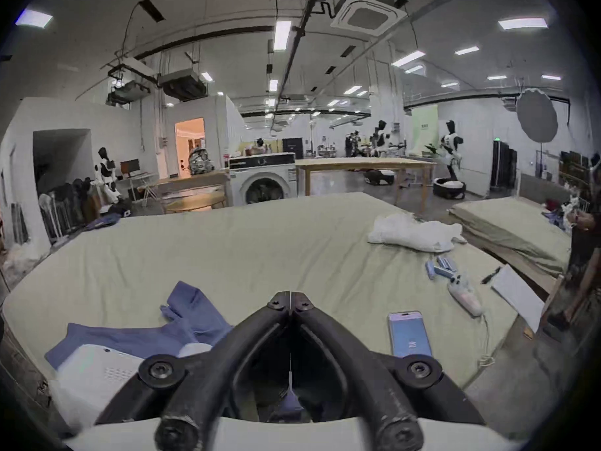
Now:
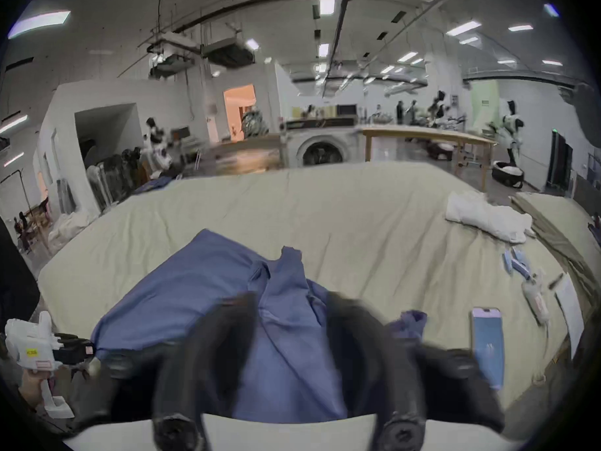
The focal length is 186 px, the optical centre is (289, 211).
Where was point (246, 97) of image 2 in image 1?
[196, 130]
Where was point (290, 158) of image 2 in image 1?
[234, 195]
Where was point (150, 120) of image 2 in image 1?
[102, 150]
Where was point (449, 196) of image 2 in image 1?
[374, 221]
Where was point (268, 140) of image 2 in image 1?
[214, 176]
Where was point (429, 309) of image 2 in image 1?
[347, 320]
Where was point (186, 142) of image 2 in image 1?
[136, 175]
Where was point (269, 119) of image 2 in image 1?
[216, 153]
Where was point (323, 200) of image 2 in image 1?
[258, 235]
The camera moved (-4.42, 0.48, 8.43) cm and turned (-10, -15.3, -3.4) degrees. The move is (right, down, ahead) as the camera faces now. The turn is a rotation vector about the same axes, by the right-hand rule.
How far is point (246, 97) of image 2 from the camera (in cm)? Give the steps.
Match in image 1: (196, 130)
Lens distortion: too large to triangulate
Estimated depth ≈ 569.2 cm
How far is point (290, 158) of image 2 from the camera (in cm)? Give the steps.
Match in image 1: (234, 195)
Lens distortion: small
Corrected for the turn = (234, 195) rotated by (10, 15.3, 3.4) degrees = (286, 161)
Disparity in x = 286 - 290 = -4 px, too small to triangulate
Estimated depth ≈ 157.1 cm
